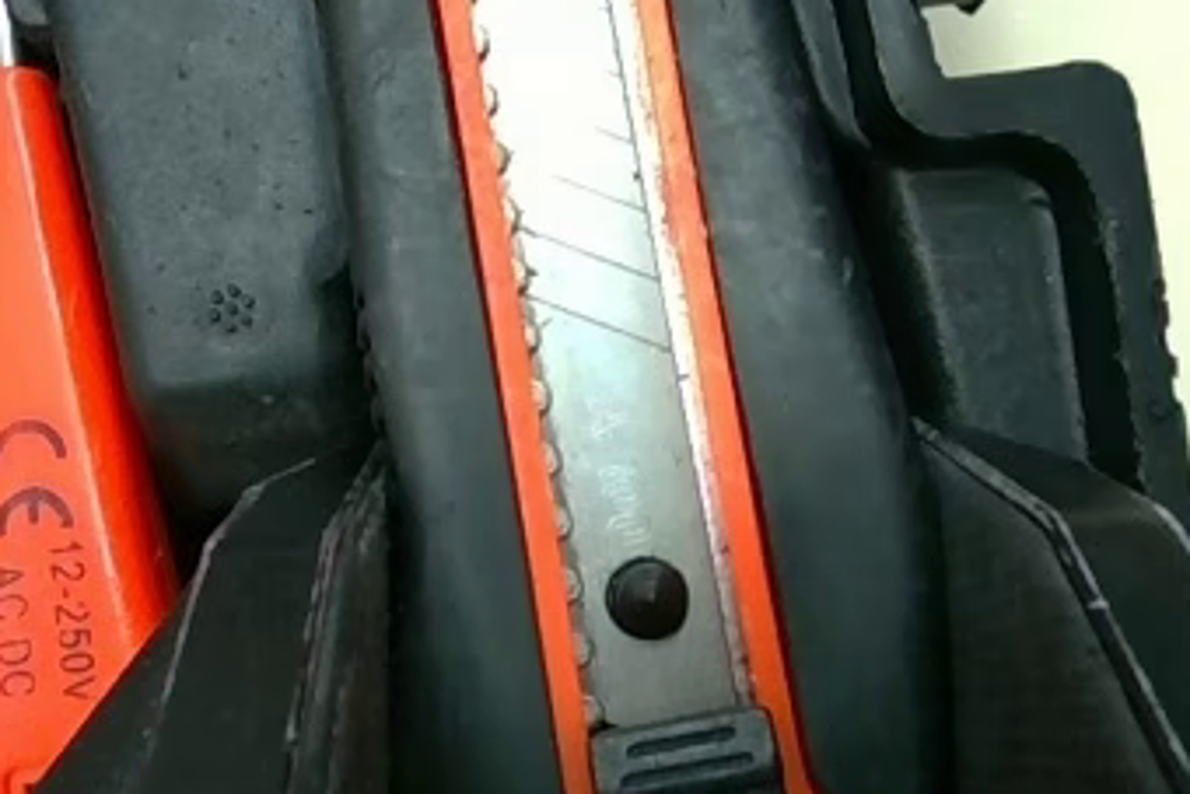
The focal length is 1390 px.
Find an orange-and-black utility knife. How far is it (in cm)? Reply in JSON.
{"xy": [607, 424], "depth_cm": 9.2}
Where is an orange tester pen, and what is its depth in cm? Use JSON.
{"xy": [47, 498], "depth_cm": 9.5}
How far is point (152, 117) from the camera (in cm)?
9.9
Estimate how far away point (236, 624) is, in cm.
7.1
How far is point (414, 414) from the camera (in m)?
0.093
